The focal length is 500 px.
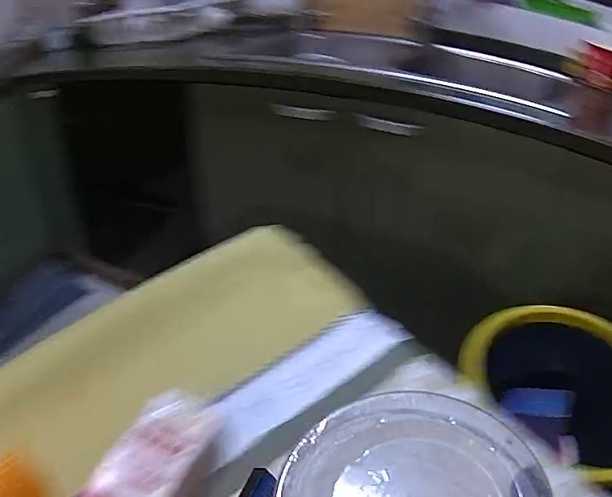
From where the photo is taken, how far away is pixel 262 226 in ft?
3.873

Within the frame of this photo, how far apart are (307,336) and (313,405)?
7.5cm

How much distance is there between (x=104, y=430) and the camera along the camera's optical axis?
0.342 metres

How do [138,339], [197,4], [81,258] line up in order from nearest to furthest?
[138,339] → [197,4] → [81,258]

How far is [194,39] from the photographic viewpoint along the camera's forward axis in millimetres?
1389

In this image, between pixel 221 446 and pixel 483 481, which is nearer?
pixel 483 481

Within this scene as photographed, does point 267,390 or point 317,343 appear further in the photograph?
point 317,343

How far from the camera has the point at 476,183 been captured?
2.770ft

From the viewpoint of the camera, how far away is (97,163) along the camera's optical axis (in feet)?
4.634

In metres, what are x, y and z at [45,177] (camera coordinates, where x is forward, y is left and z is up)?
(1.615, 0.948, 0.302)

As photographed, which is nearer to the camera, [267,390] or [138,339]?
[267,390]

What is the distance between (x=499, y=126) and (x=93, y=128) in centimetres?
110.6

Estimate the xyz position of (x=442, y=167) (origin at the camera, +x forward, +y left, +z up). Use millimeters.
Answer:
(869, -240, 153)

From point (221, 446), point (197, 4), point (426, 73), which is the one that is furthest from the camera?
point (197, 4)

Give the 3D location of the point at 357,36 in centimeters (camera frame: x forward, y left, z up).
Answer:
(130.1, -12.0, 60.3)

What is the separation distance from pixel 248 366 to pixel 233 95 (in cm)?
77.8

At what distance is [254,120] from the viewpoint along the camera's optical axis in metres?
1.040

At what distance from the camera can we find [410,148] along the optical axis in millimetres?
884

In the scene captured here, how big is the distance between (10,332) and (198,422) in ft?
5.139

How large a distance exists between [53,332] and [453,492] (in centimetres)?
170.5

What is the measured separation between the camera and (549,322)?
516 millimetres

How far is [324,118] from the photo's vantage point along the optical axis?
3.090 feet

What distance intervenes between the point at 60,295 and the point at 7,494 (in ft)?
5.267
